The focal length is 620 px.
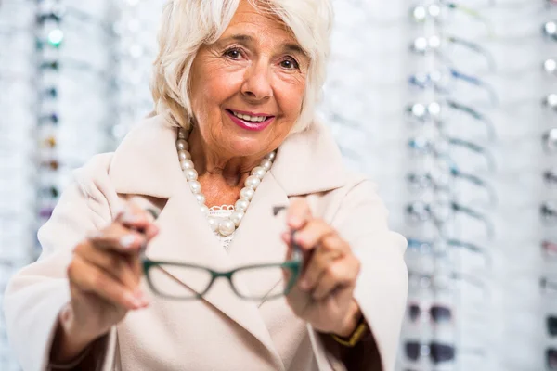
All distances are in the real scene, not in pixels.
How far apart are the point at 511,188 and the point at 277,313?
2081mm

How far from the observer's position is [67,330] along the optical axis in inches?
36.6

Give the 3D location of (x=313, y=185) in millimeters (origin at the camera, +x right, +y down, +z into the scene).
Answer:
(76, -1, 1355)

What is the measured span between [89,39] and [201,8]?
2099 mm

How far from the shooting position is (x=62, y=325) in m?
0.95

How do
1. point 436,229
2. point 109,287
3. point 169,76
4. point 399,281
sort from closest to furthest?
point 109,287 → point 399,281 → point 169,76 → point 436,229

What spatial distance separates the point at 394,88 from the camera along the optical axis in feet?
10.2

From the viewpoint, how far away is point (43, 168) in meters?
2.93

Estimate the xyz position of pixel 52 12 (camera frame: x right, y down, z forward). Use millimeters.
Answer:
(-1060, -812, 2902)

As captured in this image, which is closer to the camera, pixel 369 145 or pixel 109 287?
pixel 109 287

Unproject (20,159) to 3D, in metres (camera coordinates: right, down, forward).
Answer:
(-1.28, -0.13, 3.07)

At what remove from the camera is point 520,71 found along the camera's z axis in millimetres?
2982

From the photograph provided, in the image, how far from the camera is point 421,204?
9.18 feet

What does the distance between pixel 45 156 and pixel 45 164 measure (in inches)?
1.6

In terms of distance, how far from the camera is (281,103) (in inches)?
50.9

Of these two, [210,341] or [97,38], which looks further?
[97,38]

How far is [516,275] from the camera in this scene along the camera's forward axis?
293 centimetres

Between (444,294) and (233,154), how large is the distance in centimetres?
171

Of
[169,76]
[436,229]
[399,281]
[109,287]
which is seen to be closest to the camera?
[109,287]

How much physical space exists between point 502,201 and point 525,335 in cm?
63

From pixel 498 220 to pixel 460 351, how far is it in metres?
0.66

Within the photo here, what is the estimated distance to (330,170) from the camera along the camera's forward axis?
1.37 metres
